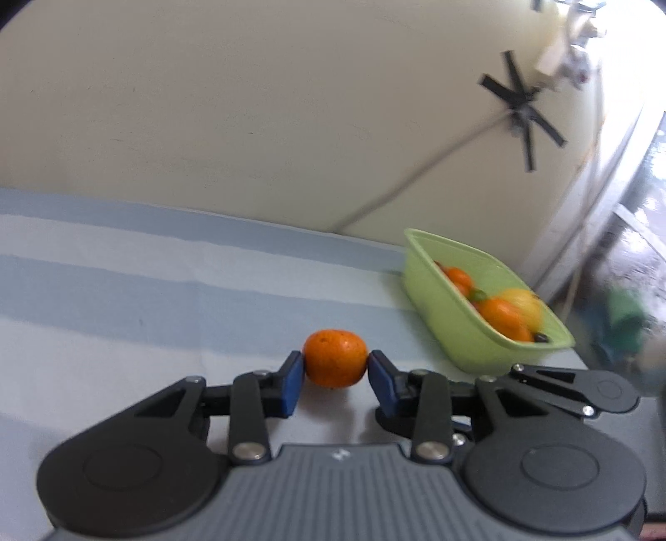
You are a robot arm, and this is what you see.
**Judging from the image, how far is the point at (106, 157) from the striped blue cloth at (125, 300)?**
16.4cm

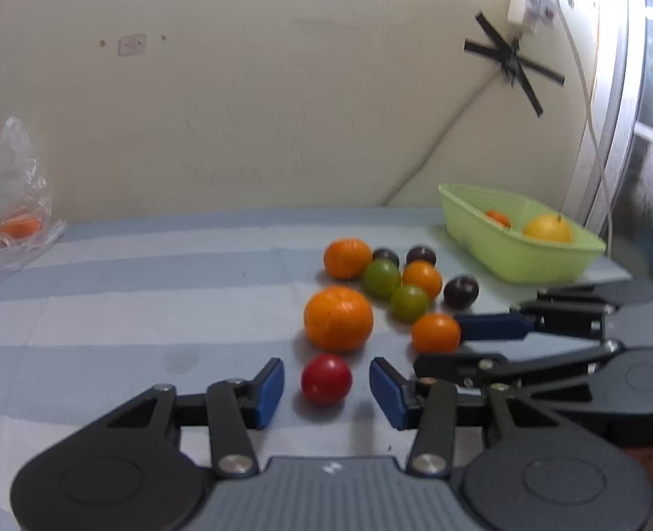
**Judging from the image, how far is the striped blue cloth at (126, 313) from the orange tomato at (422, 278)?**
21.3cm

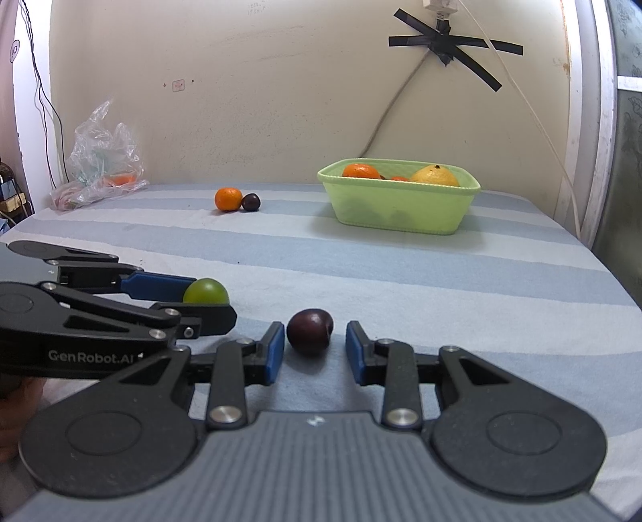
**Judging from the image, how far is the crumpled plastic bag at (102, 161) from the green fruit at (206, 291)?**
59.8cm

